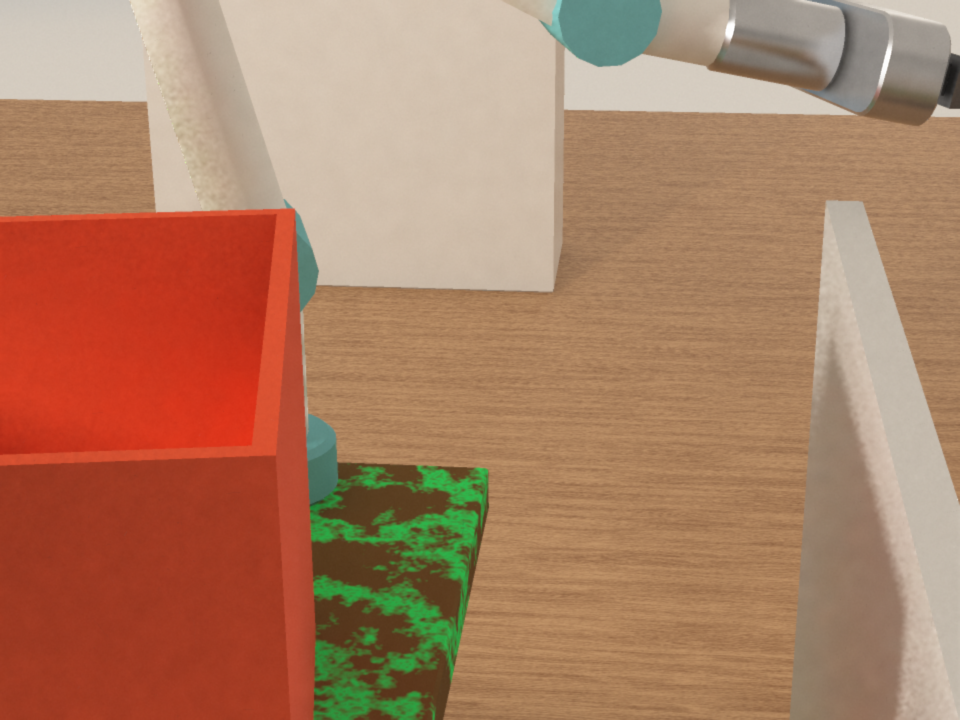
How far is the spot at pixel (850,371) from where the picture was taken? Use cm. Round it. Digits only. -> 83
What distance is the spot at pixel (330,91) from the camera at? Use cm. Round it. Digits only. -> 355
Which is further into the scene, the spot at pixel (205,282) or the spot at pixel (847,43)? -> spot at pixel (847,43)
depth of the spot at pixel (457,253)
Use cm. Round it. Digits only. -> 365
If I'm looking through this camera, how far away is the spot at pixel (91,441)? Use cm. Round it. Digits only. -> 83
